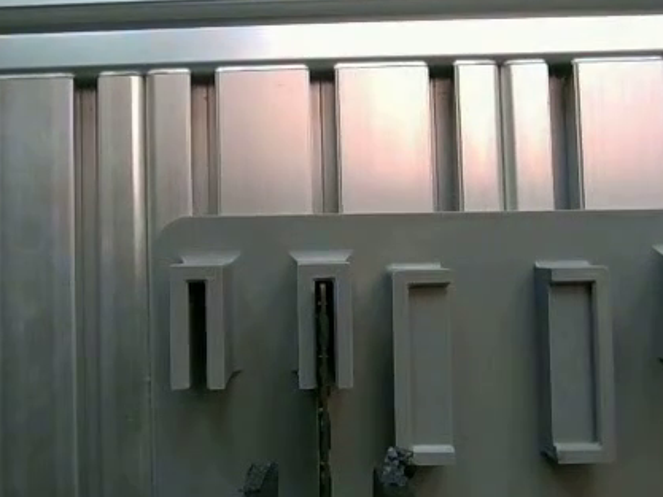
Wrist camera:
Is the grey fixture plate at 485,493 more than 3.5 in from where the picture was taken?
yes
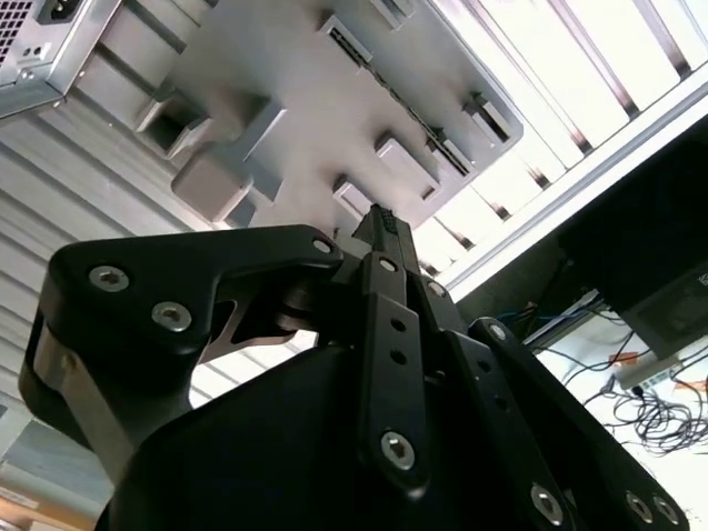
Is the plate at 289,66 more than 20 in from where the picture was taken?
no
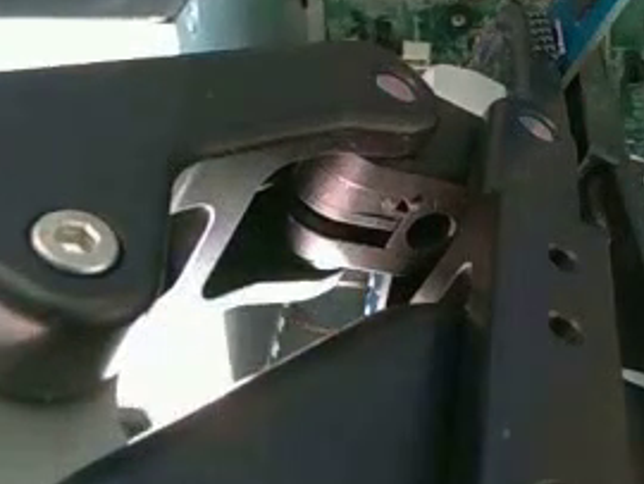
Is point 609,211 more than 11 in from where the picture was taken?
no
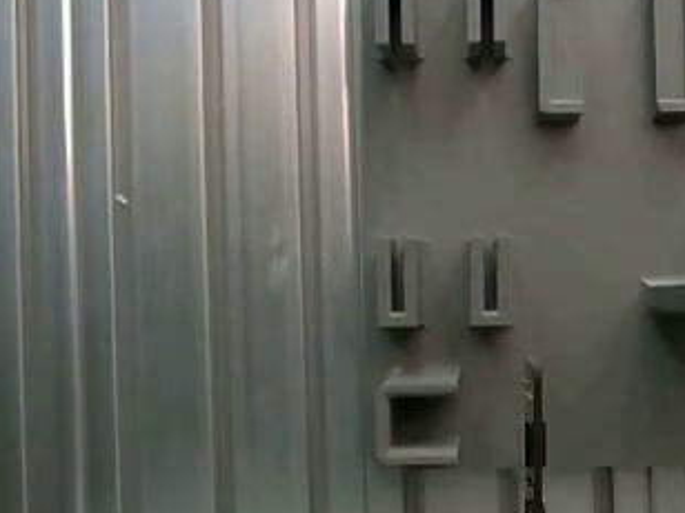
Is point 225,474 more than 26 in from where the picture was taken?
no
